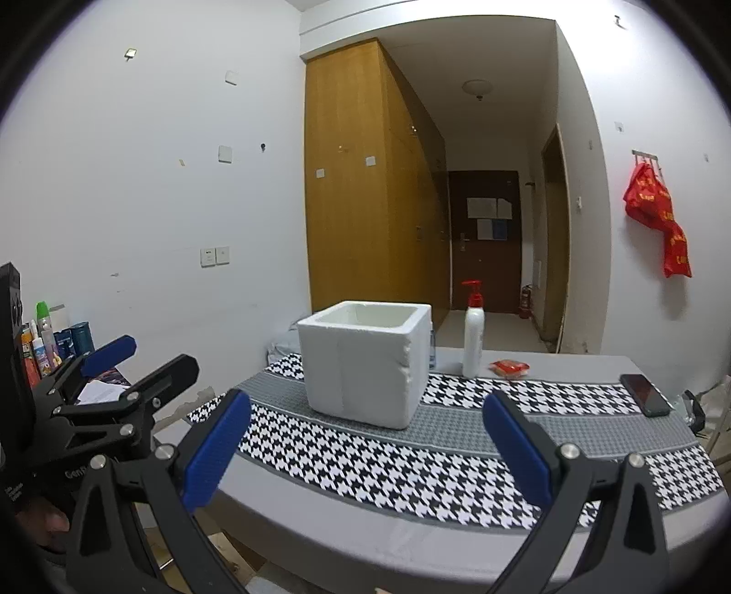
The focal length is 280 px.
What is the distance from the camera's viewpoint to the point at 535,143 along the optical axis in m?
2.391

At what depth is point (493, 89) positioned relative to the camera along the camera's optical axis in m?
1.874

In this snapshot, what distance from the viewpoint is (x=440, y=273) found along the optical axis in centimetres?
316.5

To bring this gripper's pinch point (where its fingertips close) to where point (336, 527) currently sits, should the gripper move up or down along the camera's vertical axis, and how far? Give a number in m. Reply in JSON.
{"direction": "down", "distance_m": 0.194}

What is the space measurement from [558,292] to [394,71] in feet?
8.400

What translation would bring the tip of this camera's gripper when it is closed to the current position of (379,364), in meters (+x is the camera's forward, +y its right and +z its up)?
(0.259, 0.018, -0.039)

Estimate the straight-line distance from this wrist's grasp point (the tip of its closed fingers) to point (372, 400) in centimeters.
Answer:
29.6

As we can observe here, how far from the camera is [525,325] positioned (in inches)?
123.94

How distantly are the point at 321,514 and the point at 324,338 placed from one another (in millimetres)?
248

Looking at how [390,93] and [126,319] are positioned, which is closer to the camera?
[126,319]

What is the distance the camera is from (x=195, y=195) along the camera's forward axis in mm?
1034

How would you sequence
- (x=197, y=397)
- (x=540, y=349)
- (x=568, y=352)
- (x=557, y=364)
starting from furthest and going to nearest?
(x=540, y=349)
(x=568, y=352)
(x=197, y=397)
(x=557, y=364)

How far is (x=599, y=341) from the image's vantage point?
1143mm

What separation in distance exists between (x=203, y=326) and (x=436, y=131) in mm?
3354

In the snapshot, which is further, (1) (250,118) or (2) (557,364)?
(1) (250,118)

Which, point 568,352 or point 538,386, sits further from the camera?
point 568,352

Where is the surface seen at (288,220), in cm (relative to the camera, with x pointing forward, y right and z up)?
(165.0, -49.0, 57.2)

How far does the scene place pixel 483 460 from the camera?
12.47 inches

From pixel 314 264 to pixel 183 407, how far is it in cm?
122.9

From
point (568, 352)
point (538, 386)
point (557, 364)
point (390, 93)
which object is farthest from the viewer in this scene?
point (568, 352)

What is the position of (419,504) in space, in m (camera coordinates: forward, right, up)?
(0.260, 0.061, -0.220)

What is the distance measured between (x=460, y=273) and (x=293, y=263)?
284.7 centimetres

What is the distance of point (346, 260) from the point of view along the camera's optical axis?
5.765 ft

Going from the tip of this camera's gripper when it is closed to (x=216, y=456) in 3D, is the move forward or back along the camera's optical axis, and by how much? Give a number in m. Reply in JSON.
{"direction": "back", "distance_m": 0.053}

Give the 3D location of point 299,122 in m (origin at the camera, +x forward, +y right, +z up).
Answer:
(1.589, -0.467, 1.311)

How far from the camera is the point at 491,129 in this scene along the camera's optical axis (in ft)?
9.564

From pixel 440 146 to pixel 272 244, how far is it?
9.215 feet
